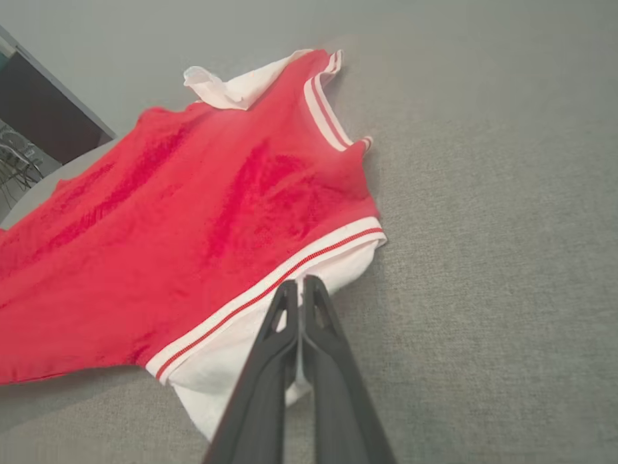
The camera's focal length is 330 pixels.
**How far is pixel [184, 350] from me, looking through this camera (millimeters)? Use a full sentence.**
The camera sees pixel [184, 350] at a depth of 174 mm.

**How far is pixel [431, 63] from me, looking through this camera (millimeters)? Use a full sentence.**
The camera sees pixel [431, 63] at a depth of 259 mm.

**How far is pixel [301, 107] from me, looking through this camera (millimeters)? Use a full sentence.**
The camera sees pixel [301, 107] at a depth of 266 mm.

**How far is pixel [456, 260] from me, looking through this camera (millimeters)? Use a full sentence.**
The camera sees pixel [456, 260] at a depth of 166 mm.

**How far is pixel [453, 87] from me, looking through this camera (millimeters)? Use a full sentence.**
The camera sees pixel [453, 87] at a depth of 234 mm.

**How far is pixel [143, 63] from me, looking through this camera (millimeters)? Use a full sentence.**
The camera sees pixel [143, 63] at a depth of 643 mm.

